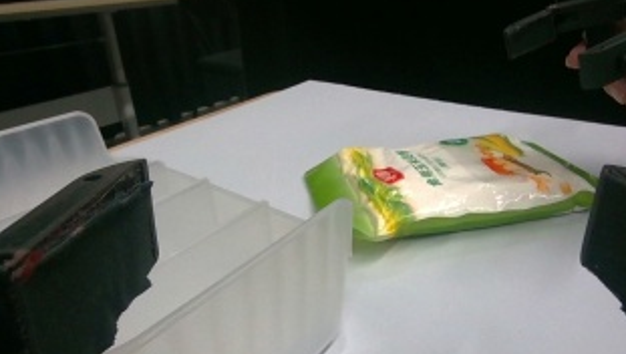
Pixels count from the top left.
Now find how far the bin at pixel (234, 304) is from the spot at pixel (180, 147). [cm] about 38.1 centimeters
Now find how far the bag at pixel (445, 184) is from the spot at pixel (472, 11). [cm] about 81.1 centimeters
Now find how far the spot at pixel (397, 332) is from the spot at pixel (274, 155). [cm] about 26.4 centimeters
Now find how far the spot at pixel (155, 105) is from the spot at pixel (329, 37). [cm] about 138.4 centimeters
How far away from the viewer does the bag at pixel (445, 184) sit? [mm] about 324 millimeters
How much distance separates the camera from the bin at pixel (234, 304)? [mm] about 149 millimeters
